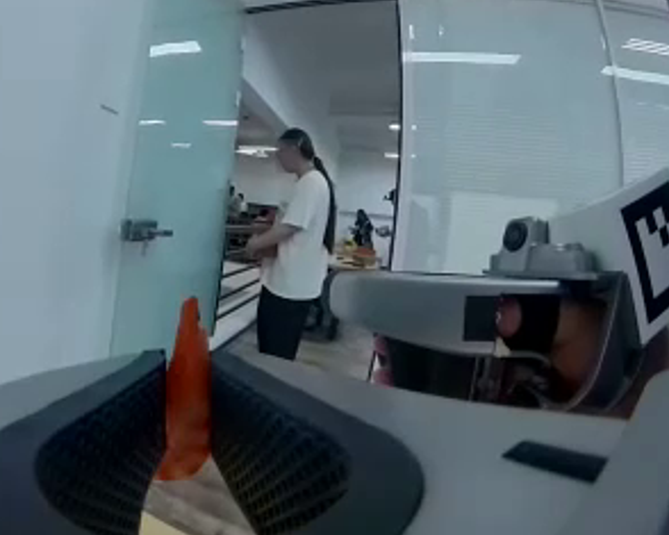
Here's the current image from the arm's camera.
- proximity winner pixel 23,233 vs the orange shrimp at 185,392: orange shrimp at 185,392
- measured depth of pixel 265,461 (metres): 0.090
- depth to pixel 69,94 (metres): 0.682
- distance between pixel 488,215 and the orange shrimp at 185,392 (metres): 1.823
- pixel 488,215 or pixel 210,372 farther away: pixel 488,215
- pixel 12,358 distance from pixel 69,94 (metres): 0.810
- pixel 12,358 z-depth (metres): 0.685
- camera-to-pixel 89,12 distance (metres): 0.657
